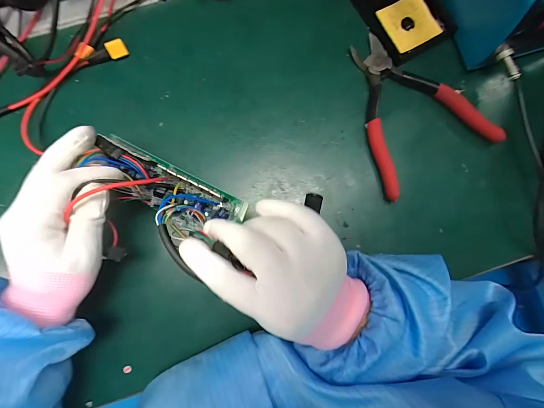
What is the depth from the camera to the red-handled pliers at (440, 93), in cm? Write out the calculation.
Edge pixels: (349, 47), (504, 140)
True size across the view ≈ 19.2 cm
Size in the image = √((504 − 349)² + (140 − 47)²) = 181 px
Focal length ≈ 300 px
Distance = focal length × true size / size in the image = 300 × 19.2 / 181 = 31.8 cm
